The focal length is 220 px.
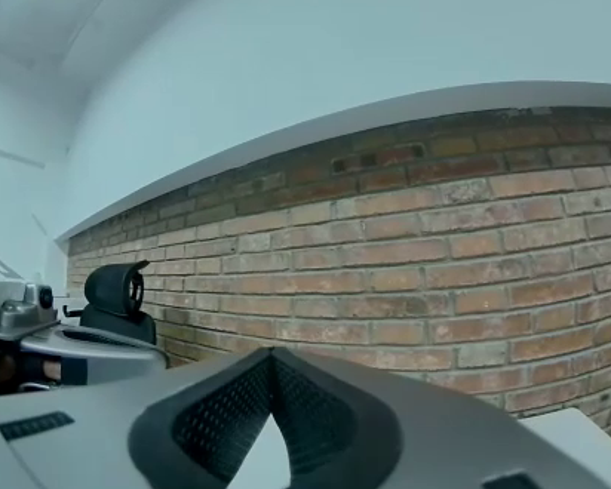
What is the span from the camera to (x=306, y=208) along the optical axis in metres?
0.569

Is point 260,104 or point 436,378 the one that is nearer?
point 436,378

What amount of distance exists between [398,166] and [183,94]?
72.7cm

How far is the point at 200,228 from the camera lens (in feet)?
2.288

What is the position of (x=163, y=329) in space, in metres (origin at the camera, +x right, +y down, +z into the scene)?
(-0.530, 0.330, 0.718)

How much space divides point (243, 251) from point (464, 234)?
1.796 ft

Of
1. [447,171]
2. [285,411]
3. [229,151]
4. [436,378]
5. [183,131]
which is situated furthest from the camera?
[183,131]

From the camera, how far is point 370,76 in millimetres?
397

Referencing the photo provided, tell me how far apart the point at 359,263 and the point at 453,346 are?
26.9cm

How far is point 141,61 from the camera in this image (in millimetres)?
844

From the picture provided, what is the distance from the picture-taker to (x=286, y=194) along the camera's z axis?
594 mm

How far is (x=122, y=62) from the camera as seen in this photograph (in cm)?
100.6

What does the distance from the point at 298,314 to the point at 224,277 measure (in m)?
0.256

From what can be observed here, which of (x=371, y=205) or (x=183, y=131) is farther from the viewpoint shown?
(x=183, y=131)

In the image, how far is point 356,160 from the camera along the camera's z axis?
1.754 ft

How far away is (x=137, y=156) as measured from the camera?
683mm

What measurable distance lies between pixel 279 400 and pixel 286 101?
54.6cm

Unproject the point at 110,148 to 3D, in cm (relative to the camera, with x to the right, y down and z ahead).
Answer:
(-94.2, -47.9, 80.6)

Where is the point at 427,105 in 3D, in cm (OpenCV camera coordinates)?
(25.9, -28.2, 39.9)

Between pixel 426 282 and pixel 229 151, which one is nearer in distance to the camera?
pixel 426 282

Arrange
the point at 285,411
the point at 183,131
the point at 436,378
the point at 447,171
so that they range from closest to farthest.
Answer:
1. the point at 285,411
2. the point at 436,378
3. the point at 447,171
4. the point at 183,131

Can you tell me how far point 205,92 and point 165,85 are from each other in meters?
0.317

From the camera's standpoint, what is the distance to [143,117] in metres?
0.708
